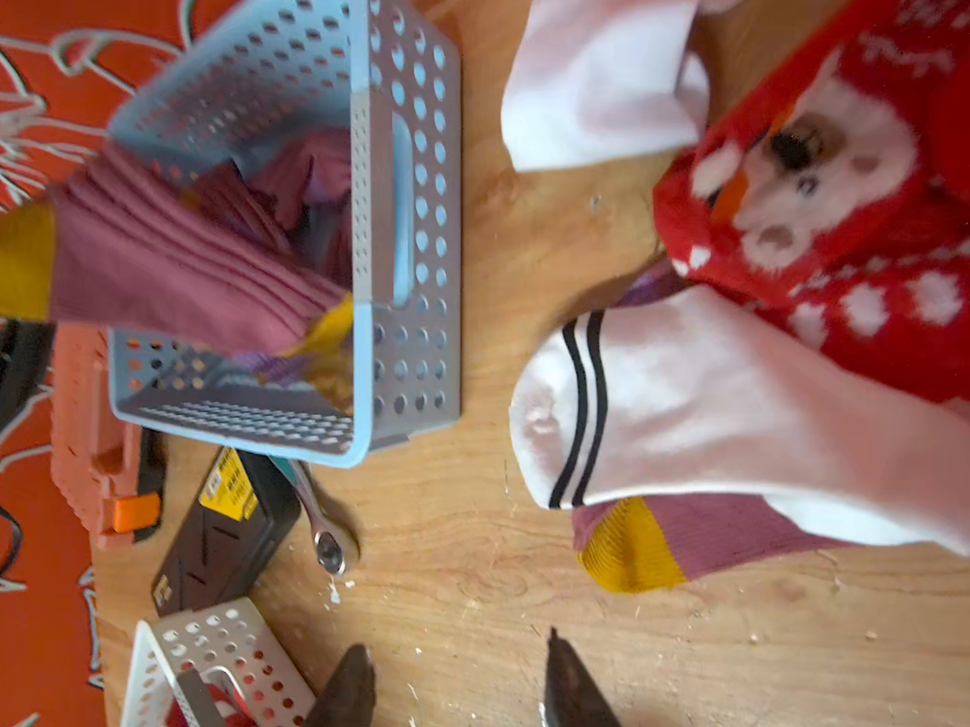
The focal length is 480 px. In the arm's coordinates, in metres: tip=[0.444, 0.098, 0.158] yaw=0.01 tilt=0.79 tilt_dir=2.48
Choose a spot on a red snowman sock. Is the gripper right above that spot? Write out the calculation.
Red snowman sock: at (867, 198)
Going straight down, the gripper lands at: (665, 524)
Error right in the picture ≈ 0.063 m
Error up in the picture ≈ 0.102 m
Picture right, in the arm's axes = (cos(yaw), sin(yaw)) = (cos(0.01), sin(0.01)) = (1.000, 0.010)
Picture up, in the arm's axes = (-sin(yaw), cos(yaw)) = (-0.010, 1.000)
Move = error right * picture right + error up * picture up = 0.063 * (1.000, 0.010) + 0.102 * (-0.010, 1.000) = (0.062, 0.103) m
Goal = tip + move = (0.444, 0.098) + (0.062, 0.103) = (0.506, 0.201) m
Distance to move = sqrt(0.062^2 + 0.103^2) = 0.120 m
Lined up (within 0.02 m)? 0.120 >= 0.02, so no
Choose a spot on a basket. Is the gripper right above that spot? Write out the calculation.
Basket: at (405, 393)
Going straight down, the gripper lands at: (665, 524)
Error right in the picture ≈ -0.101 m
Error up in the picture ≈ 0.051 m
Picture right, in the arm's axes = (cos(yaw), sin(yaw)) = (cos(0.01), sin(0.01)) = (1.000, 0.010)
Picture up, in the arm's axes = (-sin(yaw), cos(yaw)) = (-0.010, 1.000)
Move = error right * picture right + error up * picture up = -0.101 * (1.000, 0.010) + 0.051 * (-0.010, 1.000) = (-0.102, 0.050) m
Goal = tip + move = (0.444, 0.098) + (-0.102, 0.050) = (0.342, 0.148) m
Distance to move = sqrt((-0.102)^2 + 0.050^2) = 0.114 m
Lined up (within 0.02 m)? 0.114 >= 0.02, so no
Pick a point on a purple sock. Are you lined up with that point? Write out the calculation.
Purple sock: at (628, 546)
Going straight down, the gripper lands at: (665, 524)
Error right in the picture ≈ -0.014 m
Error up in the picture ≈ -0.011 m
Picture right, in the arm's axes = (cos(yaw), sin(yaw)) = (cos(0.01), sin(0.01)) = (1.000, 0.010)
Picture up, in the arm's axes = (-sin(yaw), cos(yaw)) = (-0.010, 1.000)
Move = error right * picture right + error up * picture up = -0.014 * (1.000, 0.010) + (-0.011) * (-0.010, 1.000) = (-0.014, -0.011) m
Goal = tip + move = (0.444, 0.098) + (-0.014, -0.011) = (0.430, 0.087) m
Distance to move = sqrt((-0.014)^2 + (-0.011)^2) = 0.018 m
Lined up (within 0.02 m)? 0.018 < 0.02, so yes
